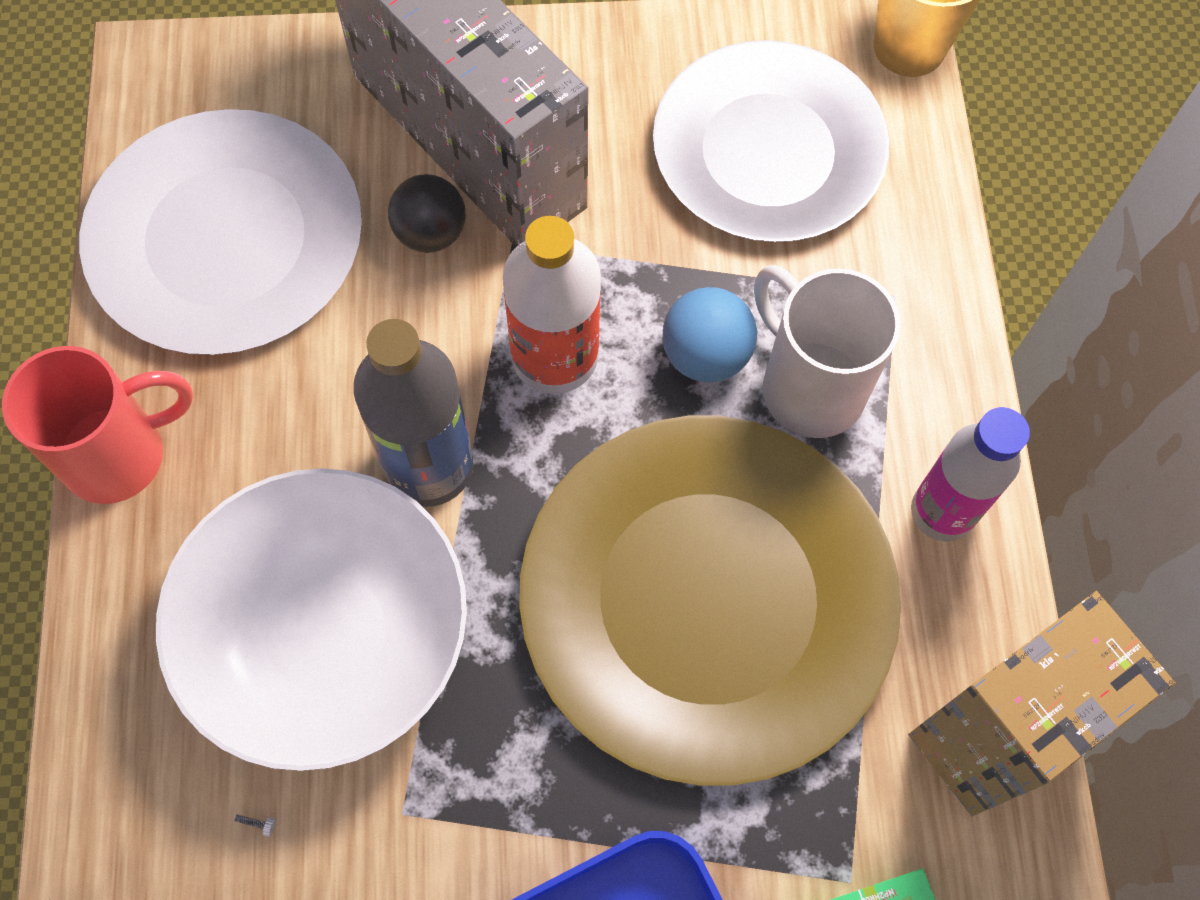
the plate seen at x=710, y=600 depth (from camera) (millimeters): 936
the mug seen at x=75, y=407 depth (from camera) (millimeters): 961
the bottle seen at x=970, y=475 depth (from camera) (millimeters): 856
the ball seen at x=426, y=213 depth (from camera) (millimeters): 986
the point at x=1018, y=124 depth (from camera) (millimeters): 2056
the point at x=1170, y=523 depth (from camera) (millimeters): 1398
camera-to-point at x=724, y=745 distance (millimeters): 893
